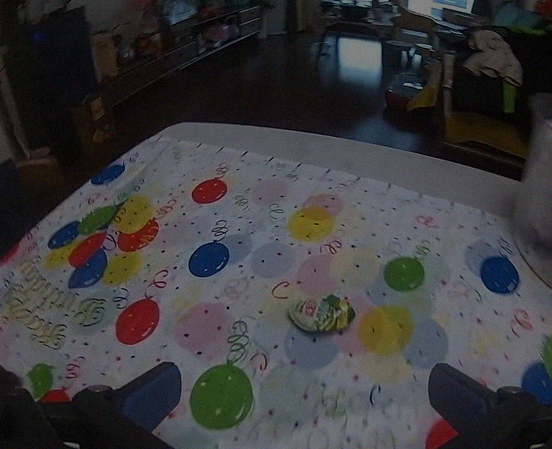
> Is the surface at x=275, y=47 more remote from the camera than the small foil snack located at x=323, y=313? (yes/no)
Yes.
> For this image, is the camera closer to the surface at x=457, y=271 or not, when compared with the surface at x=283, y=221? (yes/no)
Yes.
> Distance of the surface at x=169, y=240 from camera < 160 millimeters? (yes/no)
No.
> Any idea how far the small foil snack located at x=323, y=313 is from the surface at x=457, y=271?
About 143 millimeters.
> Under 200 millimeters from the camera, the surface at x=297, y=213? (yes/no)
No.
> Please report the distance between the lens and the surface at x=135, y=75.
About 2427 millimeters.
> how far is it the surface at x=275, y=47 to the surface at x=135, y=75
About 1812 millimeters.
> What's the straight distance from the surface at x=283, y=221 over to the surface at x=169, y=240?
About 119 millimeters.
